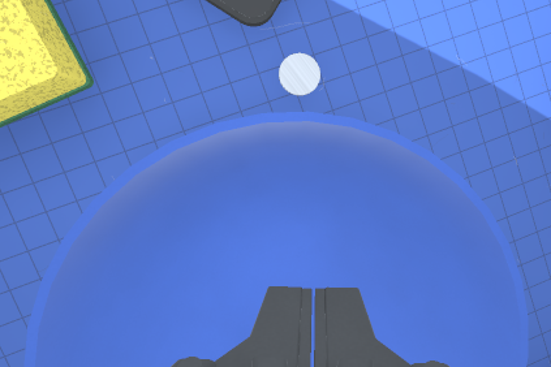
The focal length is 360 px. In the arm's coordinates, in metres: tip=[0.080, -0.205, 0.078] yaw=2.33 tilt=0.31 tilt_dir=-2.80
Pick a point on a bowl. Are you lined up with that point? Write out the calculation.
Bowl: at (263, 227)
Where the gripper would land: (292, 230)
Gap right in the picture ≈ -0.014 m
Gap up in the picture ≈ 0.002 m
Picture right, in the arm's axes = (cos(yaw), sin(yaw)) = (cos(2.33), sin(2.33)) = (-0.688, 0.725)
Picture up, in the arm's axes = (-sin(yaw), cos(yaw)) = (-0.725, -0.688)
Move = gap right · picture right + gap up · picture up = -0.014 · (-0.688, 0.725) + 0.002 · (-0.725, -0.688) = (0.008, -0.012) m
Target = tip + move = (0.080, -0.205) + (0.008, -0.012) = (0.088, -0.217) m
Distance to move = √(0.008² + (-0.012)²) = 0.014 m
Lined up (within 0.02 m)? 0.014 < 0.02, so yes
